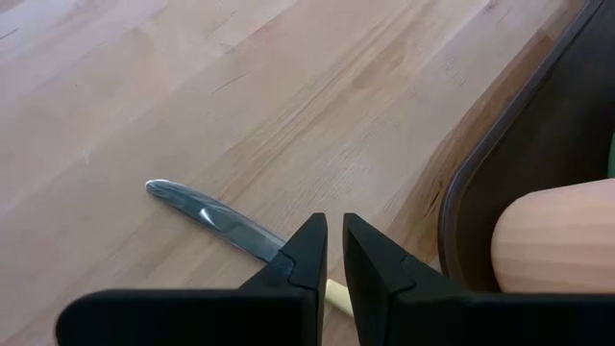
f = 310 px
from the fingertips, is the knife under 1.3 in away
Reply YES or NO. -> NO
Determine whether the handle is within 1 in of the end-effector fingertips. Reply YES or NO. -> NO
